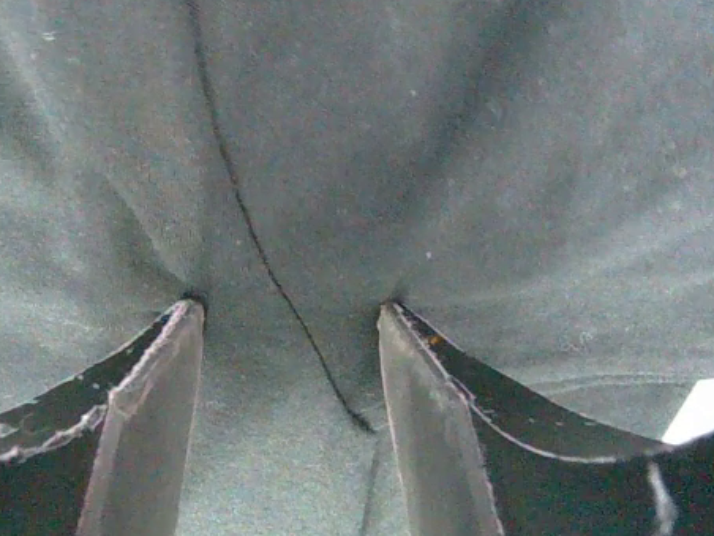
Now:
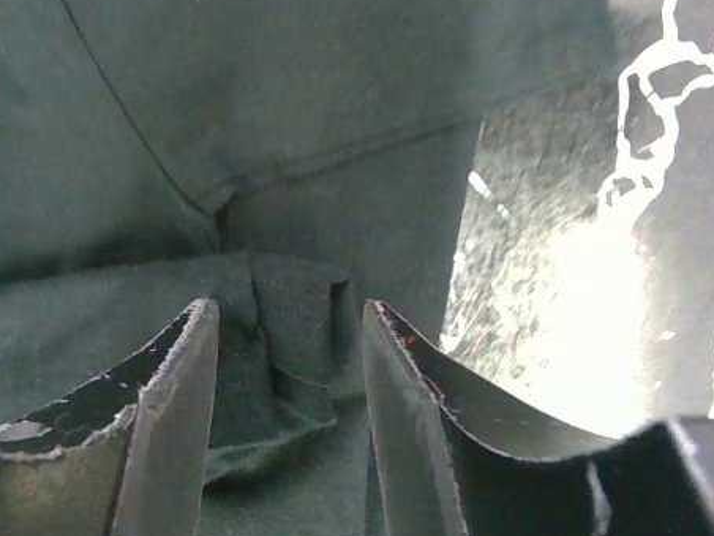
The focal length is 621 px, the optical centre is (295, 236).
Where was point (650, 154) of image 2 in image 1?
out of view
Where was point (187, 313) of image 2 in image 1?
on the gripper
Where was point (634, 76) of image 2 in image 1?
out of view
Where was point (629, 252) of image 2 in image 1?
out of view
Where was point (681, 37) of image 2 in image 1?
out of view
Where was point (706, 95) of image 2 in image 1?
out of view
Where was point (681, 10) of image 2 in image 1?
out of view
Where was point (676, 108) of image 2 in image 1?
out of view
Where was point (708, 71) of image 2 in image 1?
out of view
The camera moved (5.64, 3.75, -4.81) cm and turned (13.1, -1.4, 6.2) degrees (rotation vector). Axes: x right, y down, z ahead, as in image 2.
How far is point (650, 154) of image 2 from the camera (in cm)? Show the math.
Match in image 1: out of view, so can't triangulate
Depth by eye ≈ 17.8 cm
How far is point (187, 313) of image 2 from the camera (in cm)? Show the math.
Match in image 1: it moves with the camera, so can't triangulate
Depth by eye ≈ 13.6 cm
